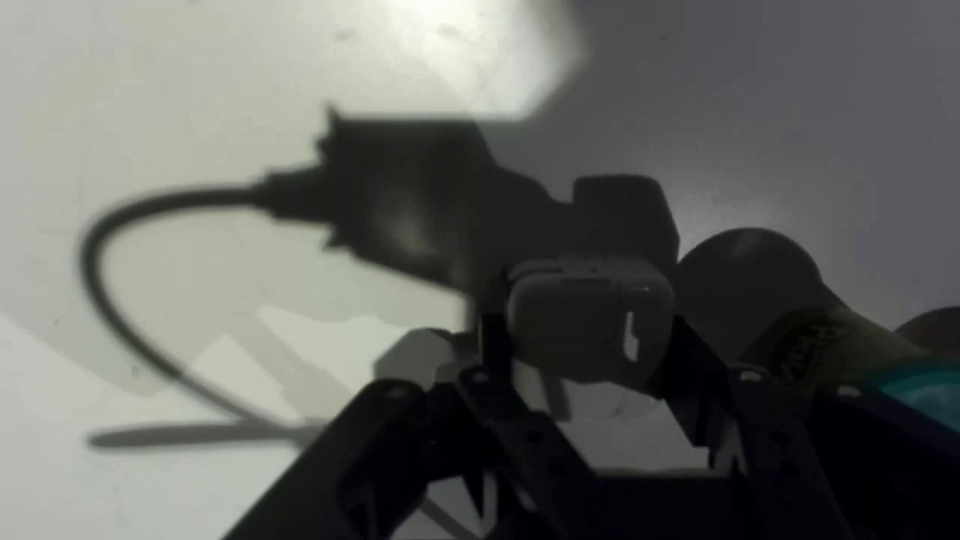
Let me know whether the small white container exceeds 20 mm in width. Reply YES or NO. YES
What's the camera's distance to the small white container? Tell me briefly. About 147 mm.
